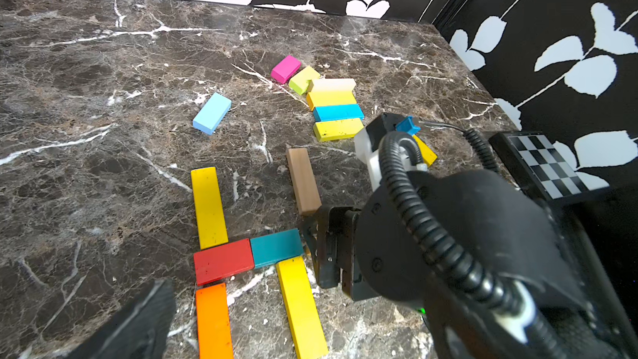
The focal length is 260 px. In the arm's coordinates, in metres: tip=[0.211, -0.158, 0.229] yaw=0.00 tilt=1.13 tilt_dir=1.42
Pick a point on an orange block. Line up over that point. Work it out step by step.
Orange block: pixel (213, 314)
Going straight down, the gripper lands at: (231, 325)
Gap right in the picture ≈ -0.019 m
Gap up in the picture ≈ 0.008 m
Picture right, in the arm's axes = (cos(yaw), sin(yaw)) = (cos(0.00), sin(0.00)) = (1.000, 0.000)
Picture up, in the arm's axes = (-sin(yaw), cos(yaw)) = (0.000, 1.000)
Move = gap right × picture right + gap up × picture up = -0.019 × (1.000, 0.000) + 0.008 × (0.000, 1.000) = (-0.019, 0.008) m
Goal = tip + move = (0.211, -0.158) + (-0.019, 0.008) = (0.192, -0.150) m
Length of the move = √((-0.019)² + 0.008²) = 0.021 m
Lined up before moving (within 0.02 m)? 0.021 ≥ 0.02, so no
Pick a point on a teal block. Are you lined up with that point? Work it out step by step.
Teal block: pixel (275, 248)
Going straight down, the gripper lands at: (231, 325)
Gap right in the picture ≈ 0.039 m
Gap up in the picture ≈ 0.070 m
Picture right, in the arm's axes = (cos(yaw), sin(yaw)) = (cos(0.00), sin(0.00)) = (1.000, 0.000)
Picture up, in the arm's axes = (-sin(yaw), cos(yaw)) = (0.000, 1.000)
Move = gap right × picture right + gap up × picture up = 0.039 × (1.000, 0.000) + 0.070 × (0.000, 1.000) = (0.039, 0.070) m
Goal = tip + move = (0.211, -0.158) + (0.039, 0.070) = (0.250, -0.088) m
Length of the move = √(0.039² + 0.070²) = 0.080 m
Lined up (within 0.02 m)? 0.080 ≥ 0.02, so no
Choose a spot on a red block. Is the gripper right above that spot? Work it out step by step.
Red block: pixel (225, 259)
Going straight down, the gripper lands at: (231, 325)
Gap right in the picture ≈ -0.014 m
Gap up in the picture ≈ 0.055 m
Picture right, in the arm's axes = (cos(yaw), sin(yaw)) = (cos(0.00), sin(0.00)) = (1.000, 0.000)
Picture up, in the arm's axes = (-sin(yaw), cos(yaw)) = (0.000, 1.000)
Move = gap right × picture right + gap up × picture up = -0.014 × (1.000, 0.000) + 0.055 × (0.000, 1.000) = (-0.014, 0.055) m
Goal = tip + move = (0.211, -0.158) + (-0.014, 0.055) = (0.197, -0.103) m
Length of the move = √((-0.014)² + 0.055²) = 0.057 m
Lined up (within 0.02 m)? 0.057 ≥ 0.02, so no
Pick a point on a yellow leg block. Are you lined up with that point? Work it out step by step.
Yellow leg block: pixel (341, 129)
Going straight down, the gripper lands at: (231, 325)
Gap right in the picture ≈ 0.143 m
Gap up in the picture ≈ 0.256 m
Picture right, in the arm's axes = (cos(yaw), sin(yaw)) = (cos(0.00), sin(0.00)) = (1.000, 0.000)
Picture up, in the arm's axes = (-sin(yaw), cos(yaw)) = (0.000, 1.000)
Move = gap right × picture right + gap up × picture up = 0.143 × (1.000, 0.000) + 0.256 × (0.000, 1.000) = (0.143, 0.256) m
Goal = tip + move = (0.211, -0.158) + (0.143, 0.256) = (0.354, 0.098) m
Length of the move = √(0.143² + 0.256²) = 0.293 m
Lined up (within 0.02 m)? 0.293 ≥ 0.02, so no
